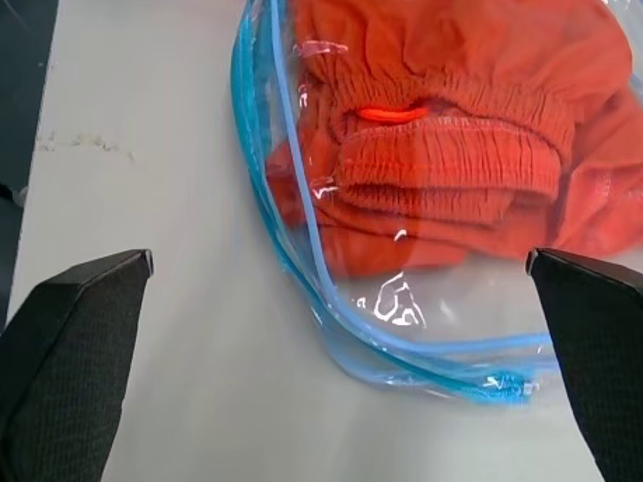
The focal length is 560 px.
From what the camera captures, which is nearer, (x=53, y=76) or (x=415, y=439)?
(x=415, y=439)

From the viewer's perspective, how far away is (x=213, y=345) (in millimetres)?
216

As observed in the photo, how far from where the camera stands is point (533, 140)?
226mm

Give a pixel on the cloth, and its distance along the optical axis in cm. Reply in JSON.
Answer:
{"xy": [460, 121], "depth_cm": 22.4}

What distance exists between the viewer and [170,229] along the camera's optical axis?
246 mm

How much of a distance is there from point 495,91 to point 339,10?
0.267 ft

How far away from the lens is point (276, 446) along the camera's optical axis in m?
0.196

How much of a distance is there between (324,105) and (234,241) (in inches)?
2.76

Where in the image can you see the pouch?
[276, 205]

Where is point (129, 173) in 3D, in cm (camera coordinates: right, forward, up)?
(-9.4, 26.6, 3.3)

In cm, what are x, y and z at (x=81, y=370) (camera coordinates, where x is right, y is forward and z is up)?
(-3.1, 7.0, -1.7)

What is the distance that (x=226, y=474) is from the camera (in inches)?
7.49

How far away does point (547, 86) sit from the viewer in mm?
238

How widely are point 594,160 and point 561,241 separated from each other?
1.67 inches

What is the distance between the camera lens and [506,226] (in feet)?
0.728

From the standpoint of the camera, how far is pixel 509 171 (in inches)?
8.75

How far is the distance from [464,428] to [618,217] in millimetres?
104

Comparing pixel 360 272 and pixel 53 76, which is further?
pixel 53 76
